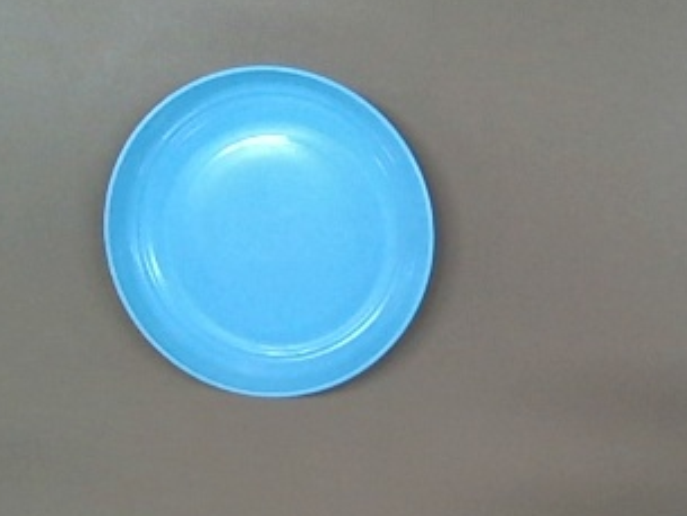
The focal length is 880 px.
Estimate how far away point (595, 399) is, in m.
0.567
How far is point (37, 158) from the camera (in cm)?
53.8
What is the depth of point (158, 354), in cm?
56.4
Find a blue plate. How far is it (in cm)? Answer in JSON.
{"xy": [266, 201], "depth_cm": 53.9}
